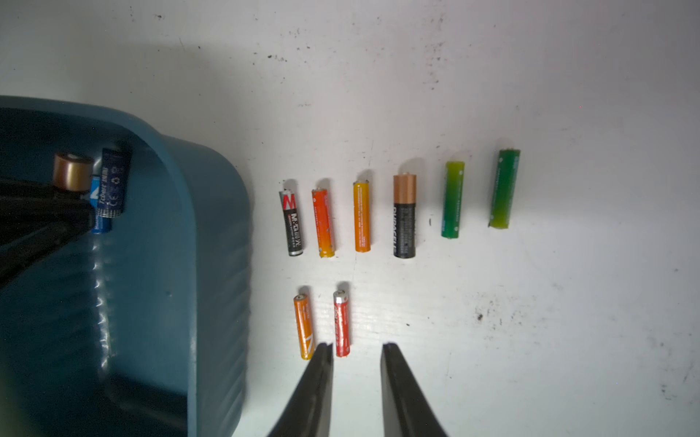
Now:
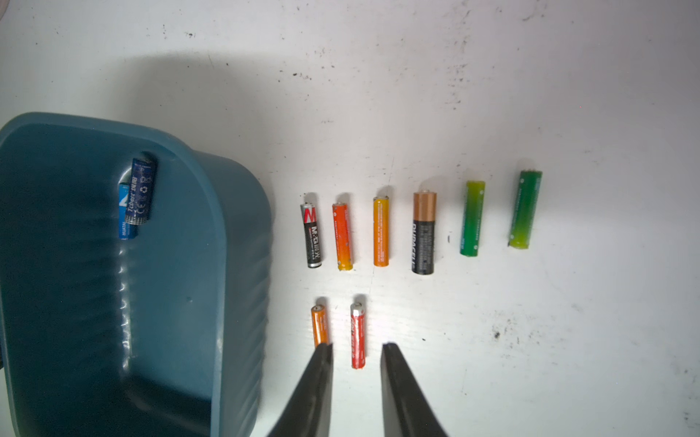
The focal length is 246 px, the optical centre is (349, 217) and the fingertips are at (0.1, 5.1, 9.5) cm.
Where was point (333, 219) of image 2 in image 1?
[313, 205]
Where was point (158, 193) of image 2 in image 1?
[132, 184]
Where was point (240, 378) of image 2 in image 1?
[220, 371]
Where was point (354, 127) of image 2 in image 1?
[332, 110]
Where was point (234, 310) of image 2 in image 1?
[209, 299]
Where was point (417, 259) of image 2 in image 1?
[399, 243]
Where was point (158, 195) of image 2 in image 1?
[132, 187]
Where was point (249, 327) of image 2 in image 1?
[228, 319]
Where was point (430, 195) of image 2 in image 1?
[410, 177]
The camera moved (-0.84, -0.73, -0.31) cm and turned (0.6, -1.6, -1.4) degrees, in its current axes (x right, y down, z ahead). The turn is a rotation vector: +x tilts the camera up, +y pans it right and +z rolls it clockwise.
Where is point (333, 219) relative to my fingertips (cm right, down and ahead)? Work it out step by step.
In image 1: (313, 205)
Lens distortion: small
With the camera's turn undone = (313, 205) rotated by (-0.6, 1.6, 1.4) degrees = (320, 207)
Parallax in x = 320 - 333 = -13 px
Pixels from centre = 320 - 349 = -29 px
Depth = (focal length × move right - pixels from centre × move ahead) / parallax = (246 × (-0.84) - (-29) × (-0.31)) / (-13) = (-206.64 - 8.99) / (-13) = -215.63 / (-13) = 16.6 cm
Right of the camera = (x - centre x) × depth / focal length = (333 - 349) × 16.6 / 246 = -1.1 cm
Down from the camera = (y - centre y) × depth / focal length = (219 - 217) × 16.6 / 246 = 0.1 cm
From the fingertips = (right, down, depth) - fingertips = (-1.1, 0.1, 16.6) - (0.1, 5.1, 9.5) = (-1.2, -5.0, 7.1) cm
Is that point where the fingertips would close? no
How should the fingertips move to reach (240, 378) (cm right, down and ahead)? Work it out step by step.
In image 1: (220, 371)
Lens distortion: small
With the camera's turn undone = (220, 371) rotated by (-0.6, 1.6, 1.4) degrees = (224, 369)
Parallax in x = 224 - 240 = -16 px
Pixels from centre = 224 - 349 = -125 px
Depth = (focal length × move right - pixels from centre × move ahead) / parallax = (246 × (-0.84) - (-125) × (-0.31)) / (-16) = (-206.64 - 38.75) / (-16) = -245.39 / (-16) = 15.3 cm
Right of the camera ≈ -6.8 cm
Down from the camera ≈ 9.3 cm
From the fingertips = (right, down, depth) - fingertips = (-6.8, 9.3, 15.3) - (0.1, 5.1, 9.5) = (-6.9, 4.2, 5.8) cm
Is that point where the fingertips would close? no
